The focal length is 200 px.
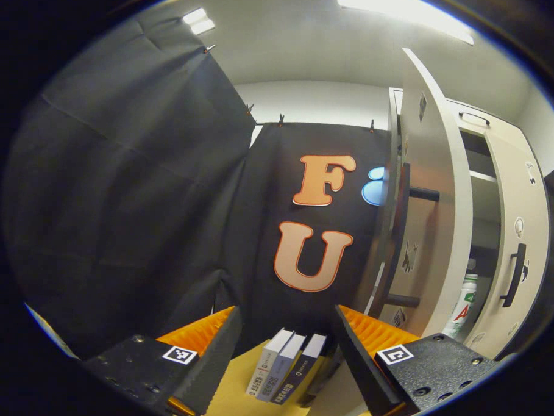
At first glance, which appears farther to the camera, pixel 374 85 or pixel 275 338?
pixel 374 85

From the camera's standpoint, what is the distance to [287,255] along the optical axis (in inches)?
32.02

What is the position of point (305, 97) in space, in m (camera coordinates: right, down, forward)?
(0.291, -1.420, 1.868)

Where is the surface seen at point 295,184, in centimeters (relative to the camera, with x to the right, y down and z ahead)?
(8.9, -12.7, 91.4)

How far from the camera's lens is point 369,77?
1.590 meters

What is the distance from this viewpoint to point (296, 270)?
0.779 m

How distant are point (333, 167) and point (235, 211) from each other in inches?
20.34

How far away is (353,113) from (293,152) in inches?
46.49

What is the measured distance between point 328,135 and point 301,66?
1679mm

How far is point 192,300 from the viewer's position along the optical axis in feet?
2.106

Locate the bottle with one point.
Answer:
[462, 306]

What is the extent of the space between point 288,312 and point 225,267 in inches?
14.35

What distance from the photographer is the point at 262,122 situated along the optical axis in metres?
1.175

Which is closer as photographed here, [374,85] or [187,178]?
[187,178]

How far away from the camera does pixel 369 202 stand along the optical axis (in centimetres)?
76.4

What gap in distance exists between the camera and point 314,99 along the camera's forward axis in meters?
1.821

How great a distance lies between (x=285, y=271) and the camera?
795 mm

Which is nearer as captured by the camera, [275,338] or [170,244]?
[275,338]
